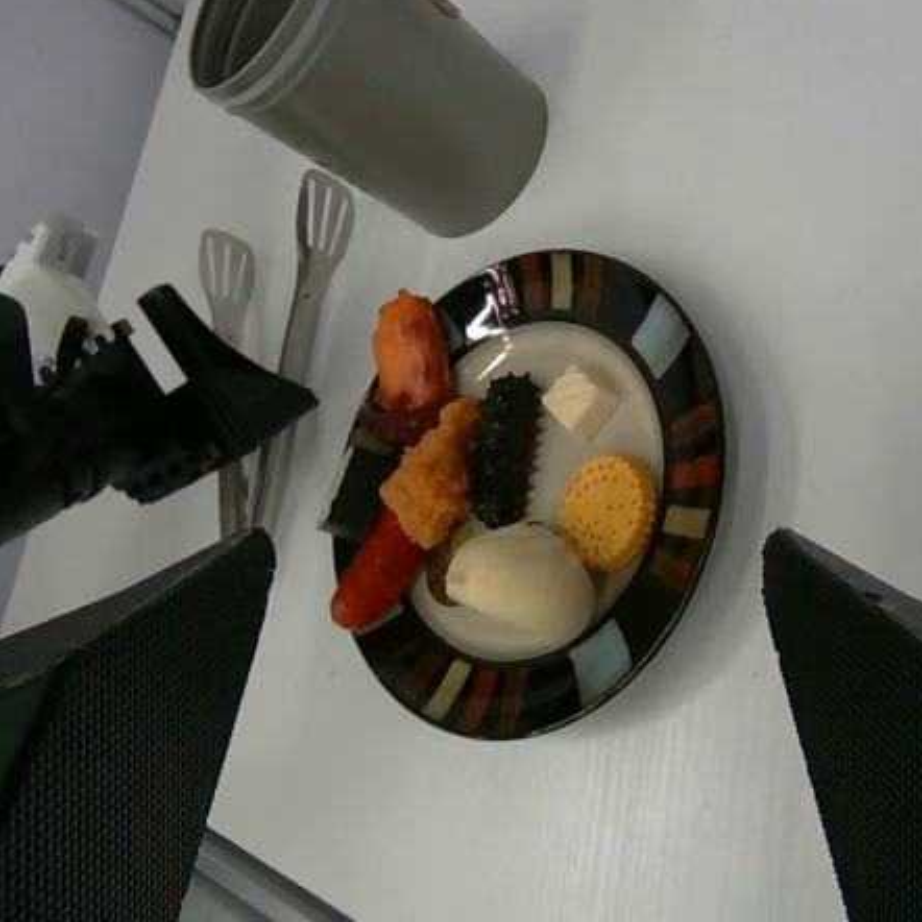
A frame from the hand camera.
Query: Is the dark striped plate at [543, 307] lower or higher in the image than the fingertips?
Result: In the image, the dark striped plate at [543, 307] appears higher than the fingertips.
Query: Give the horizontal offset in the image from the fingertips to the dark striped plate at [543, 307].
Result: Something like 1.0 cm to the right.
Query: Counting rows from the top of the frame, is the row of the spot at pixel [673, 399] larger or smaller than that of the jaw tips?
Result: The row number is smaller for the spot at pixel [673, 399].
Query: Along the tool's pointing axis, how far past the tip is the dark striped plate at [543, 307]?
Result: 22.0 cm in the pointing direction.
